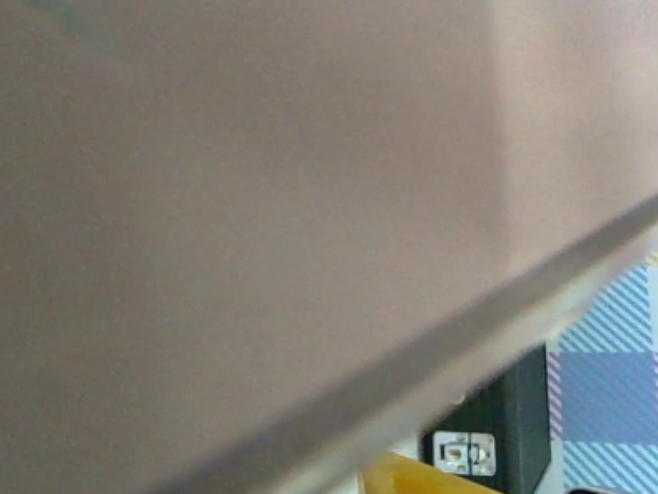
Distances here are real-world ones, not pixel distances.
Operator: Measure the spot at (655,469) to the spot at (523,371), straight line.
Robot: 24.6 centimetres
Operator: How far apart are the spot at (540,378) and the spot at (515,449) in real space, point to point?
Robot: 14.3 centimetres
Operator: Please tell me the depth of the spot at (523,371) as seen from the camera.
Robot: 47.4 centimetres
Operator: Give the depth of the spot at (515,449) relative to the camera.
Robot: 43.6 centimetres
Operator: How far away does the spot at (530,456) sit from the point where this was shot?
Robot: 47.9 centimetres
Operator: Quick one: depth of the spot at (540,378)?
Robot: 56.5 centimetres
